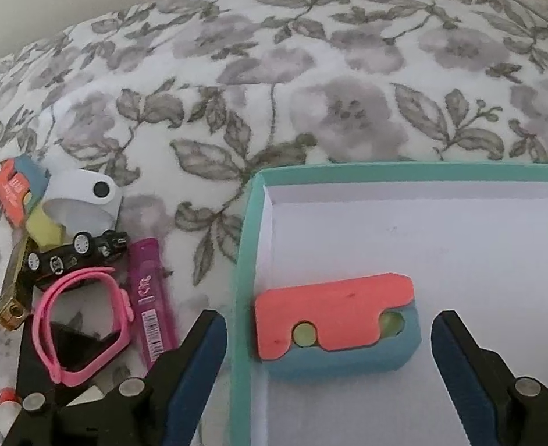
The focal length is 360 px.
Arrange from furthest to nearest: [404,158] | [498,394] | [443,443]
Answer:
[404,158]
[443,443]
[498,394]

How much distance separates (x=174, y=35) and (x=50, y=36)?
24.6 cm

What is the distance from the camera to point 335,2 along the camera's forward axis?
0.28 metres

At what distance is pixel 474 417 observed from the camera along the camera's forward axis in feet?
0.22

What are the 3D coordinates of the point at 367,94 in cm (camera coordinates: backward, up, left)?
(-21.6, 8.4, -5.9)

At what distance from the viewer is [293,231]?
0.19 m

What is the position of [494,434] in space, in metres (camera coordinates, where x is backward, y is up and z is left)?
(-0.056, -0.046, -0.046)

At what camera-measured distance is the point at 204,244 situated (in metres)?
0.20

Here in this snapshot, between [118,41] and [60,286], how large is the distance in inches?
10.89

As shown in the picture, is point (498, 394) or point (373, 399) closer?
point (498, 394)

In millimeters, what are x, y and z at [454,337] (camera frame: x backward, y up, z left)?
(-89, -33, -51)

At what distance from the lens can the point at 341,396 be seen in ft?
0.48

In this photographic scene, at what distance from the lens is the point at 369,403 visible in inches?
5.64

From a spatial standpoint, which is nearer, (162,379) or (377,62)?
(162,379)

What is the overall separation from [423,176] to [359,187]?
0.107 feet

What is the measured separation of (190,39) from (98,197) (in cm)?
18.1

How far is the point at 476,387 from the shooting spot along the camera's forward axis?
0.07 m

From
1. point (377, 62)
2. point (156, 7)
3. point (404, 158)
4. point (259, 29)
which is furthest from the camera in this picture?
point (156, 7)

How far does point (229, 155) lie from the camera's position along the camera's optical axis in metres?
0.22

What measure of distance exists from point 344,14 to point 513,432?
310mm

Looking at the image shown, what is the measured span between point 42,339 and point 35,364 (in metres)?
0.03

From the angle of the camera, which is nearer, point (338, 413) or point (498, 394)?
point (498, 394)

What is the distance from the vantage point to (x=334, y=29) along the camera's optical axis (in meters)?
0.26
